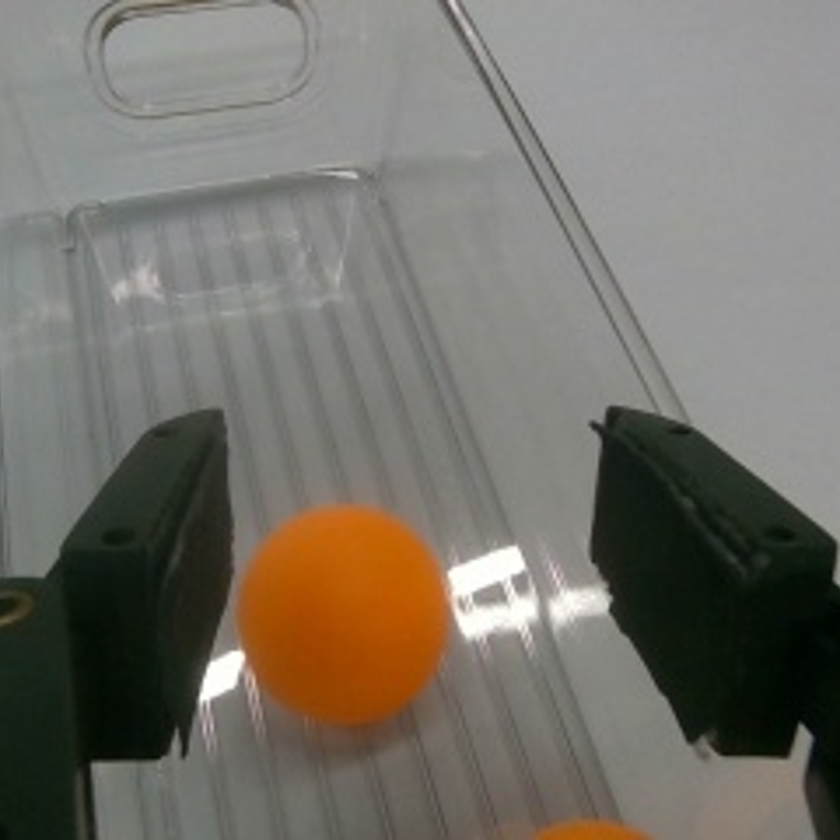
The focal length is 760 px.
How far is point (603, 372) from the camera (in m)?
0.204
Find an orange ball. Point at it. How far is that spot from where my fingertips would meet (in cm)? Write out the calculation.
Where the fingertips would meet: pixel (404, 470), depth ≈ 11.4 cm
Orange ball: pixel (341, 603), depth ≈ 13.4 cm
Ahead = object depth − fingertip depth = 13.4 − 11.4 = 2.0 cm
Right of the fingertips ≈ -0.9 cm
Down from the fingertips ≈ 2.5 cm
Straight-line distance = √(ahead² + right² + down²) = √(2.0² + (-0.9)² + 2.5²) = 3.3 cm
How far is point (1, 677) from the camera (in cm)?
6.4
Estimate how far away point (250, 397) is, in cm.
19.3
